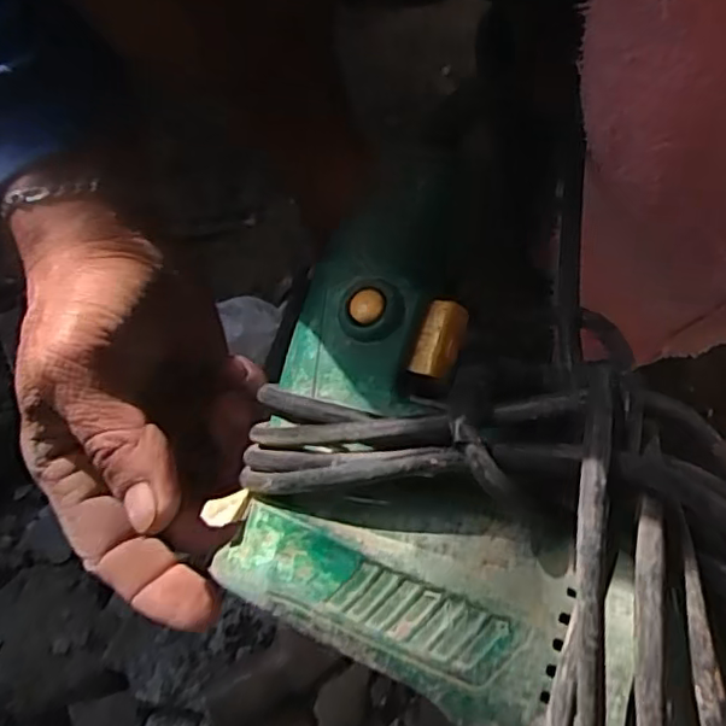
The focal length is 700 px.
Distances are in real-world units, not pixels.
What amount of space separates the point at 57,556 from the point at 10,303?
20.1 centimetres

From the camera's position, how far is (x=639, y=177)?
0.20 metres

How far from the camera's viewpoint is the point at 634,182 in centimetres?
20.4

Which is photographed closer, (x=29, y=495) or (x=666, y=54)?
(x=666, y=54)

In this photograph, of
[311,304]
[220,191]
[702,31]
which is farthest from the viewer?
[220,191]

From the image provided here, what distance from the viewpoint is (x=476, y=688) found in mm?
184

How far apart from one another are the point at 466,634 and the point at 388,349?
3.52 inches

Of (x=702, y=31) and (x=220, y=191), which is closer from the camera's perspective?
(x=702, y=31)

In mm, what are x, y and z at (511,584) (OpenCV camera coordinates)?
(39, 53, 180)

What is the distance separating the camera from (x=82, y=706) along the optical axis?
42.1 cm

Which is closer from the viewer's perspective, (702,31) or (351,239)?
(702,31)

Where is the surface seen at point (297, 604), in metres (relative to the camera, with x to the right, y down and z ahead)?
(-0.016, 0.065, 0.212)

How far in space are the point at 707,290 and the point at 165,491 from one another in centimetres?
19.3

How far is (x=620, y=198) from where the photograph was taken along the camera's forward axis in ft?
0.70

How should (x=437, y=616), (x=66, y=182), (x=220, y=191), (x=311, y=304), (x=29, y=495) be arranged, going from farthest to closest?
(x=220, y=191) → (x=29, y=495) → (x=66, y=182) → (x=311, y=304) → (x=437, y=616)

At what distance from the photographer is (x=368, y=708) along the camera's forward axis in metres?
0.41

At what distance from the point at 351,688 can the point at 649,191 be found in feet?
1.01

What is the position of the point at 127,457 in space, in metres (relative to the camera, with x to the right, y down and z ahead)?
(-0.075, 0.028, 0.245)

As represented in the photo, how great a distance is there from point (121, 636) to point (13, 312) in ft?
0.85

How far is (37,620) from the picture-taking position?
0.44 meters

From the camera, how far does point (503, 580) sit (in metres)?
0.18

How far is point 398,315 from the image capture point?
0.773ft

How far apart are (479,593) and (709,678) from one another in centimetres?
5.6
